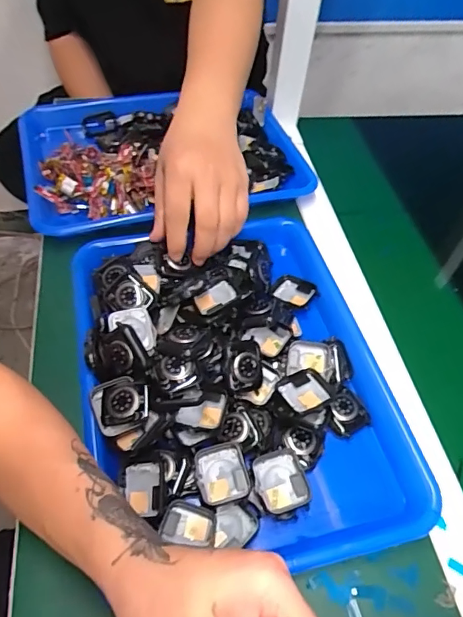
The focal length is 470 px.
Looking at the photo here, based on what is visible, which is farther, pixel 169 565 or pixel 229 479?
pixel 229 479

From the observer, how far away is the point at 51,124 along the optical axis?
61.8 centimetres

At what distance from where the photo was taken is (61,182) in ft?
1.751

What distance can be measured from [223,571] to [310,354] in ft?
0.706

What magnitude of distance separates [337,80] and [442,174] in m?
0.589

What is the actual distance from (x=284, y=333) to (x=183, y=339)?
3.70 inches

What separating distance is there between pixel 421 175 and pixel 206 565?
84.1cm

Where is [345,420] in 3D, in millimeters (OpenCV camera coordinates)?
(95, 94, 390)

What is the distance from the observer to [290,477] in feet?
1.160

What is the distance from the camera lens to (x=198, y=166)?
1.326ft

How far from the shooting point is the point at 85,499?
27.1cm

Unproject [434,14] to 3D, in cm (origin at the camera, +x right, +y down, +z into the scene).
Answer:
(48.2, -69.9, 110.7)

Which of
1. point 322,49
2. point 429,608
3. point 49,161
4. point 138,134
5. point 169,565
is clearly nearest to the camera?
point 169,565

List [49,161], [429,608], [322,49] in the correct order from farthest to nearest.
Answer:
1. [322,49]
2. [49,161]
3. [429,608]

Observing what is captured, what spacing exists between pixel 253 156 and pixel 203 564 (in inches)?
18.67

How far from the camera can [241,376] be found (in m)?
0.382

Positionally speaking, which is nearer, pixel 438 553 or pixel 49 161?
pixel 438 553

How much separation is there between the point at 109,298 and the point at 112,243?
84 mm

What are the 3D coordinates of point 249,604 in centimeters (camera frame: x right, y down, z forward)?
(0.8, 13.7, 21.5)

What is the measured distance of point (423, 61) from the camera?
124.2cm

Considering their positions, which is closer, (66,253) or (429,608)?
(429,608)

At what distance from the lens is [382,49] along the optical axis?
3.982 feet

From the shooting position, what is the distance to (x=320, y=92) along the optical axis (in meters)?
1.360
